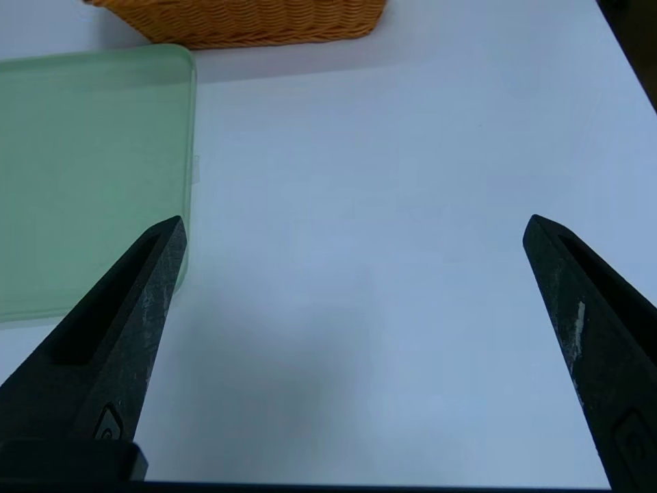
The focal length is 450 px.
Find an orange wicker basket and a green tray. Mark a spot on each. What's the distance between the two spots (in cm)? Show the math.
Orange wicker basket: pixel (200, 24), depth ≈ 40.0 cm
Green tray: pixel (33, 149), depth ≈ 38.7 cm
Offset across the image ≈ 18.4 cm
Depth offset = 40.0 − 38.7 = 1.3 cm
Total distance = √(offset across the image² + depth offset²) = √(18.4² + 1.3²) = 18.4 cm
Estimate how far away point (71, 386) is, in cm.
6.8
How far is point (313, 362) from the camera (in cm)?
30.1
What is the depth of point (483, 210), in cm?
34.3
